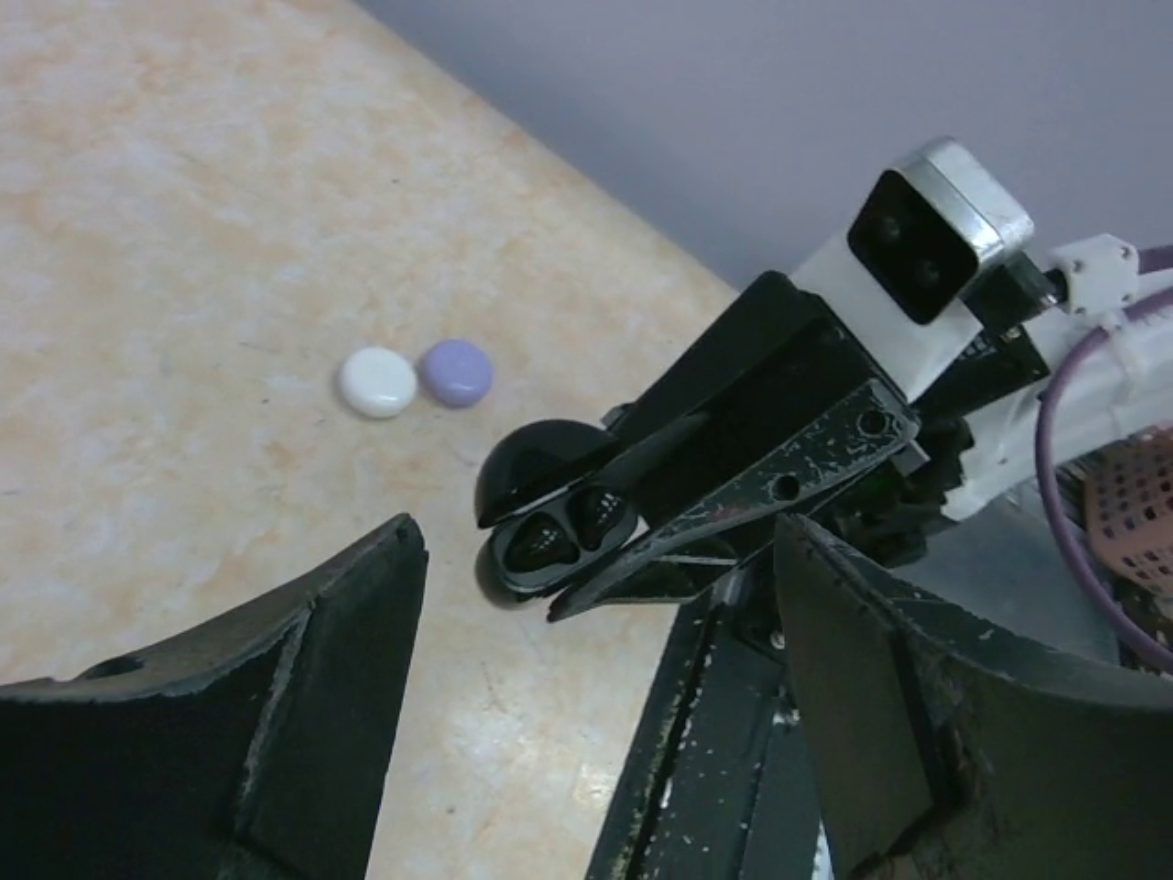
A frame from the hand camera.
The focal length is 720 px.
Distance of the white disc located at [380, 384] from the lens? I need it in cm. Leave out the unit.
46.2

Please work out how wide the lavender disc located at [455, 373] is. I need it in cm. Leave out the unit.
5.0

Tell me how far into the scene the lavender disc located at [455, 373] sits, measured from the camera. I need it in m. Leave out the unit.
0.493

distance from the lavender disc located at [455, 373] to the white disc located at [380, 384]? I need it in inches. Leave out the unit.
2.1

